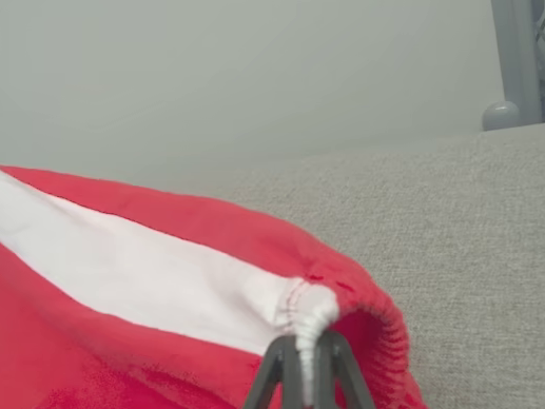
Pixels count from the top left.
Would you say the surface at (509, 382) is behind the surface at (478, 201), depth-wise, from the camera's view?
nope

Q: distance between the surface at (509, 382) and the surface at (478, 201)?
The distance from the surface at (509, 382) to the surface at (478, 201) is 108 millimeters.

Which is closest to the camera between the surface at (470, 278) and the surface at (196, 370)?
The nearer to the camera, of the surface at (470, 278) and the surface at (196, 370), is the surface at (196, 370).

